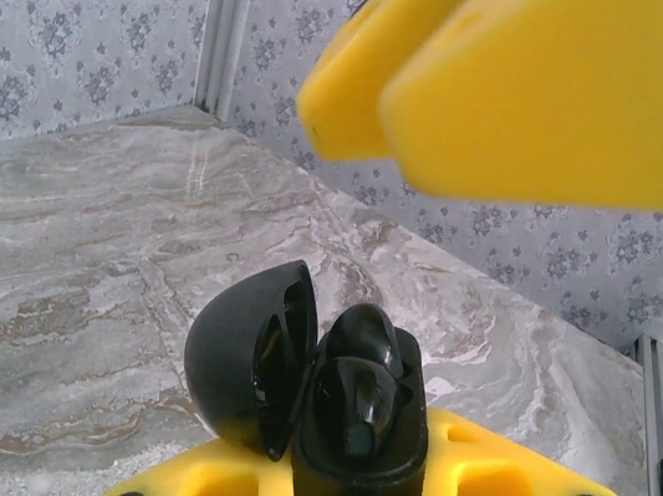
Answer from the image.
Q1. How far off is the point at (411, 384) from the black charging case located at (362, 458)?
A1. 0.8 inches.

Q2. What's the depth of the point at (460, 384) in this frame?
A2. 17.6 inches.

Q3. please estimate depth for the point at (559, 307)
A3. 26.3 inches.

